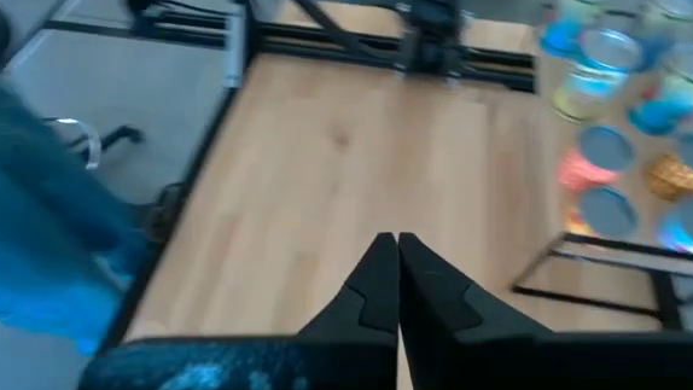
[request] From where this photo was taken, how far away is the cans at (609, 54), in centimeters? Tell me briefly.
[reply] The cans at (609, 54) lies at roughly 44.7 cm from the camera.
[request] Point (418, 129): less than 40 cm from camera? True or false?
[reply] False
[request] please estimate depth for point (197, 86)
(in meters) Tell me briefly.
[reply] The estimated depth of point (197, 86) from the camera is 1.912 m.
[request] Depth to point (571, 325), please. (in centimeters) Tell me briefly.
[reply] Relative to the camera, point (571, 325) sits at a depth of 52.8 cm.
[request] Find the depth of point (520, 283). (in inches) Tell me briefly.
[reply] In camera coordinates, point (520, 283) has a depth of 21.9 in.
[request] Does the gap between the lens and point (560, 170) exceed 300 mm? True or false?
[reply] True
